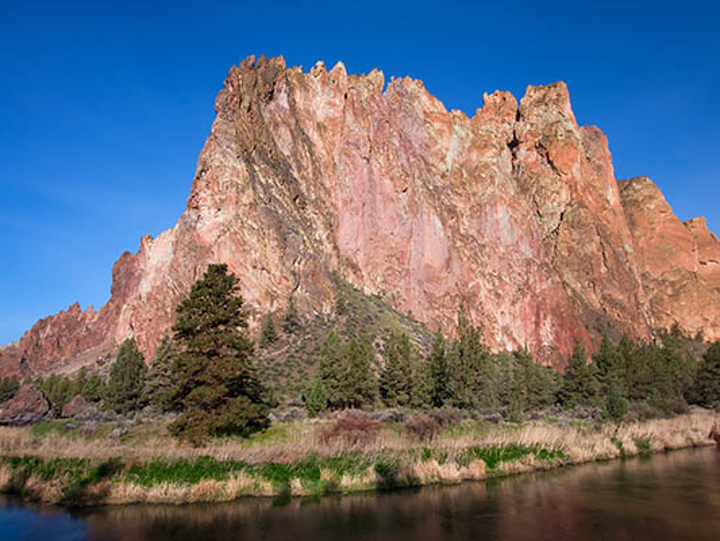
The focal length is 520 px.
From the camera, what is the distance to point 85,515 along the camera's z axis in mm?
16885

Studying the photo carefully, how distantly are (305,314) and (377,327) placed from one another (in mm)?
9887

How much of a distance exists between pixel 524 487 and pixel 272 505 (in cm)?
1049

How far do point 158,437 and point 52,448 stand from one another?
547cm

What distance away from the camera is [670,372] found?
212 ft

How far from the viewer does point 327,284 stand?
74093mm

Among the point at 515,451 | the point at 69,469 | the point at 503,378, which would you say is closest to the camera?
the point at 69,469

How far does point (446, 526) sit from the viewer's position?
635 inches

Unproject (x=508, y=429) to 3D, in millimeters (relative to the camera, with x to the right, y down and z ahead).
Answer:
(8747, 9370, 30934)

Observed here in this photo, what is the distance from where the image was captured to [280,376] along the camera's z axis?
5455cm

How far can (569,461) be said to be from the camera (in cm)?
2746

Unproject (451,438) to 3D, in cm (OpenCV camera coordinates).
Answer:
(488, 897, 2788)

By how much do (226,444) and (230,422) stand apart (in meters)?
1.45

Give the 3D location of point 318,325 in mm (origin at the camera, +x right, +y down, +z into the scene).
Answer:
(-5392, 6991, 66322)

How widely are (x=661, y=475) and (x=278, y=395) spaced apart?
33.2 m

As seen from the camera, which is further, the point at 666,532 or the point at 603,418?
the point at 603,418

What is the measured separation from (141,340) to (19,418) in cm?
2593

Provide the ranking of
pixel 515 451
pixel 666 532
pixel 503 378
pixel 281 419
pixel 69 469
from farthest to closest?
1. pixel 503 378
2. pixel 281 419
3. pixel 515 451
4. pixel 69 469
5. pixel 666 532

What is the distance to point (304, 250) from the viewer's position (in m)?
72.9

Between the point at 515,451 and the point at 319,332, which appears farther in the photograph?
the point at 319,332

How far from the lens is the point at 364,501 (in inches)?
758

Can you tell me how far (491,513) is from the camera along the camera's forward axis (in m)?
17.7

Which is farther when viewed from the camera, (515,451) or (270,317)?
(270,317)
